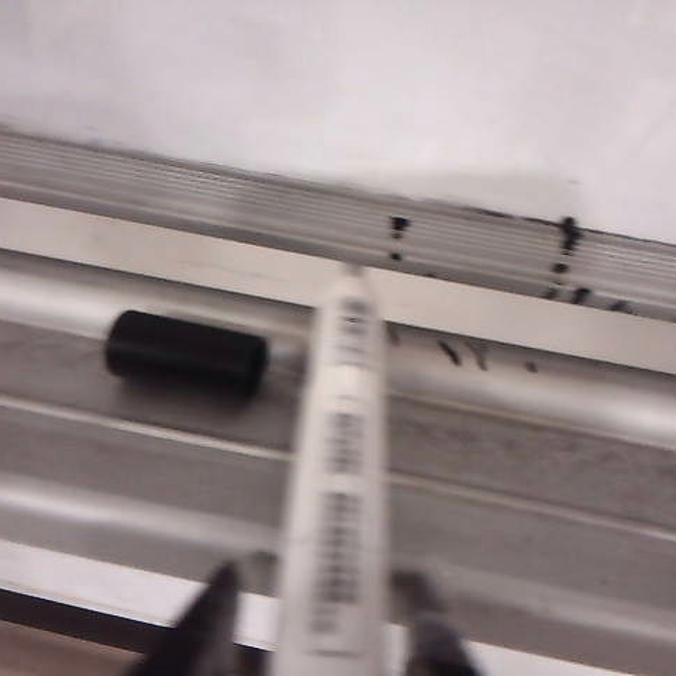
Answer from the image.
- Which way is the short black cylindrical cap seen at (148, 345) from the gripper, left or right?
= left
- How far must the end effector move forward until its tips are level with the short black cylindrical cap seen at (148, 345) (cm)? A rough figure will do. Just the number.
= 5
